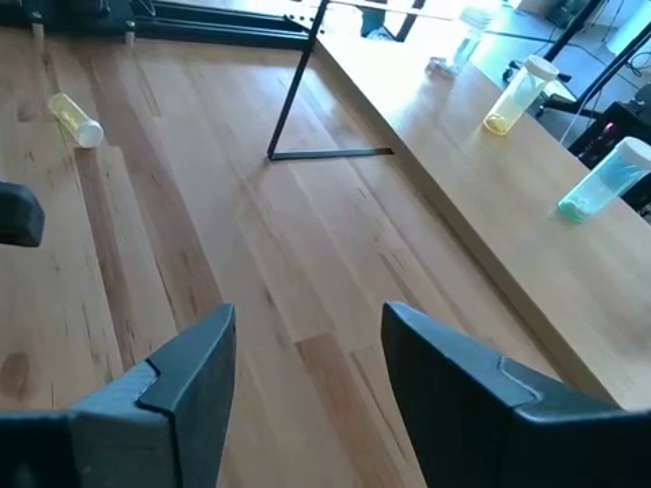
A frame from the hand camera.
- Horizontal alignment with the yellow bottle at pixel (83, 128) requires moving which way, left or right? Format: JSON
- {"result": "left"}
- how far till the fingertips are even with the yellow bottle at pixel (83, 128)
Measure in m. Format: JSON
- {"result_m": 0.337}
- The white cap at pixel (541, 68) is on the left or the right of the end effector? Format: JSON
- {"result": "right"}
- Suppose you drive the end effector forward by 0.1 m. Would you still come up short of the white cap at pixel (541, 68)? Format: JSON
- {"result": true}
